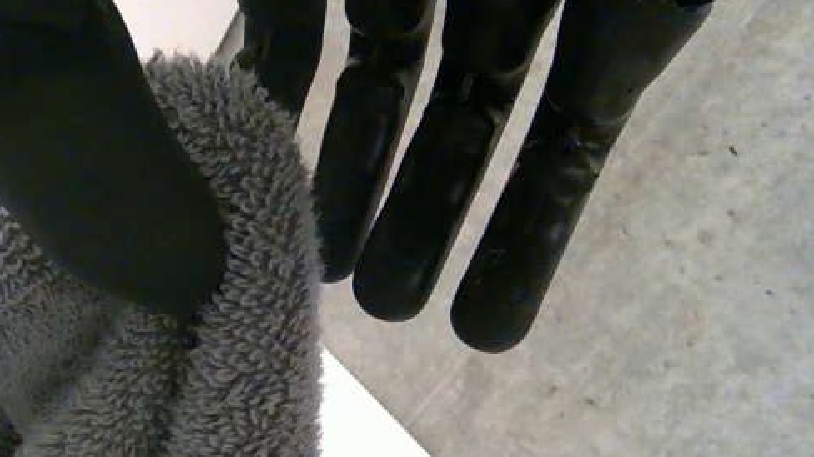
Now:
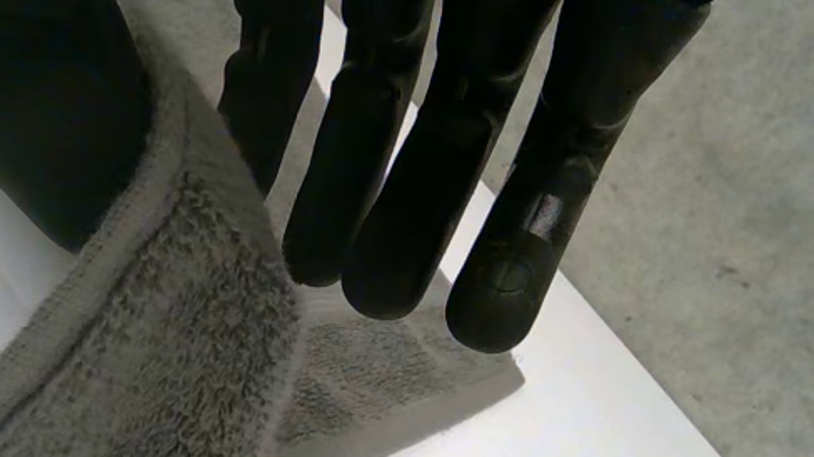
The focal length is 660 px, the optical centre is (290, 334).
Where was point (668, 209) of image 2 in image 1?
out of view
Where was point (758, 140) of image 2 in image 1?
out of view
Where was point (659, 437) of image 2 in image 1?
out of view
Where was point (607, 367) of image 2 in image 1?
out of view
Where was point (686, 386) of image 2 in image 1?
out of view
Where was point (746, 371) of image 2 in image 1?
out of view
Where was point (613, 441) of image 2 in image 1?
out of view
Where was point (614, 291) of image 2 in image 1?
out of view
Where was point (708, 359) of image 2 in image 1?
out of view
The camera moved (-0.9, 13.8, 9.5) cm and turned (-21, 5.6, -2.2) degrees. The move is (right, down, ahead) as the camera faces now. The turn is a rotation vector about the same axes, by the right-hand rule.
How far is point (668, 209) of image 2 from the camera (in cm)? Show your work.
Match in image 1: out of view, so can't triangulate
Depth ≈ 57.9 cm
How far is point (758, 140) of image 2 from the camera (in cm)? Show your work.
Match in image 1: out of view, so can't triangulate
Depth ≈ 53.2 cm
